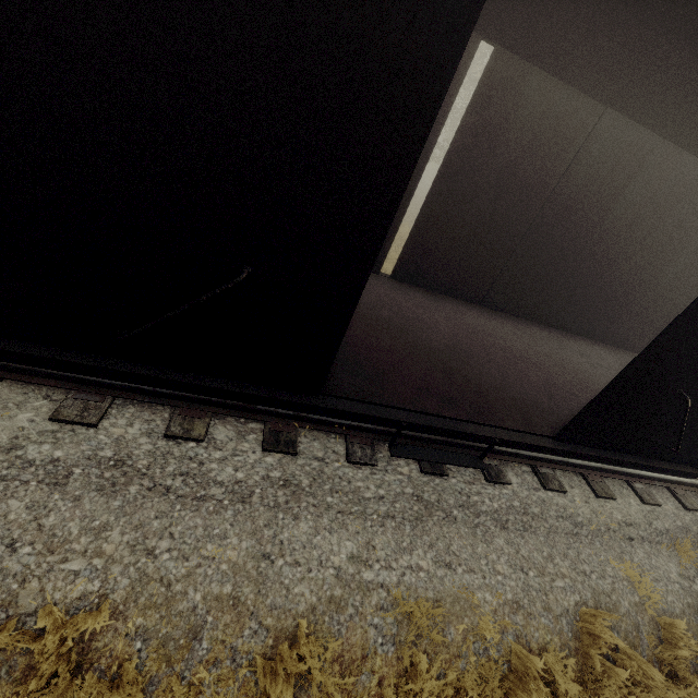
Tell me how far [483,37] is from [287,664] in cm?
698

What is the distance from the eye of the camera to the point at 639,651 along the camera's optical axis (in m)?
4.05

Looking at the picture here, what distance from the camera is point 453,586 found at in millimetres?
3641

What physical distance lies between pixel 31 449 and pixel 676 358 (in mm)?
6086

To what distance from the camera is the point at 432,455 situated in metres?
3.54

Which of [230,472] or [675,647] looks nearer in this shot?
[230,472]

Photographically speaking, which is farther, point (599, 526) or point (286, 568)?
point (599, 526)

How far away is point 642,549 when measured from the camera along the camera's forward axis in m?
5.11

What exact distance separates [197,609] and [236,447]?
4.82 feet

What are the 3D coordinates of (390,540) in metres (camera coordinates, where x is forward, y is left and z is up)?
(3.85, -0.46, -2.11)

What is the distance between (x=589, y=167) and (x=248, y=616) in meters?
7.30

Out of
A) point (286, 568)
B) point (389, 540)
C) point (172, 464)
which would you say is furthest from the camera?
point (389, 540)

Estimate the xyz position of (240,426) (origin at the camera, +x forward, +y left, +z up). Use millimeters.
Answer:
(4152, 1291, -928)

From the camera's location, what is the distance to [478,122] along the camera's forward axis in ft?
16.3

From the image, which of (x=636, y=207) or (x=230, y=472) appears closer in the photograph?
(x=230, y=472)

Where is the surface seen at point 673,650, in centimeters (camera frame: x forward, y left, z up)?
(404, -376, -349)

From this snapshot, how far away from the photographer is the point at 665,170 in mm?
5586

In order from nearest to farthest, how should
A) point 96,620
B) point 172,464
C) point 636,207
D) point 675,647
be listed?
point 96,620
point 172,464
point 675,647
point 636,207

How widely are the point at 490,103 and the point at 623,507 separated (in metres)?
6.37

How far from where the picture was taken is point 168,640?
2.71 metres

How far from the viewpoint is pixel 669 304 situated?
285 inches

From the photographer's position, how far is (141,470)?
3410 millimetres

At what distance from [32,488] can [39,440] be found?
433 mm
